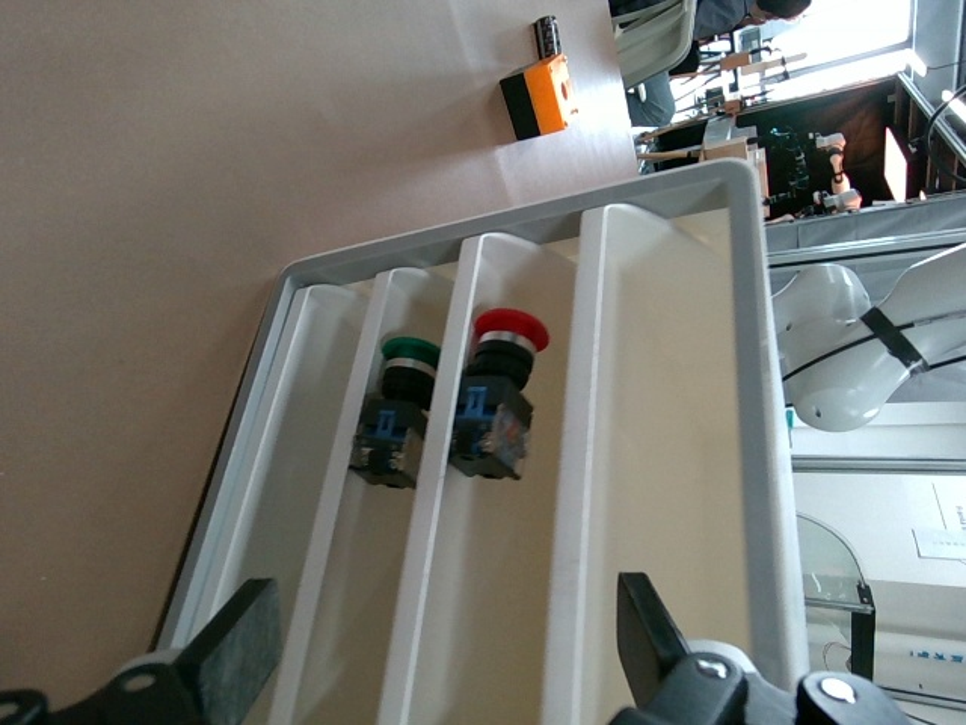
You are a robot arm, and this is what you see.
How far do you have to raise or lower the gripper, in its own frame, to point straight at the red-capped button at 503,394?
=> up 42 mm
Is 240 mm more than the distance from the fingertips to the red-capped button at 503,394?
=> yes
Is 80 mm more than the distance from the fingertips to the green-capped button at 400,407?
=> no
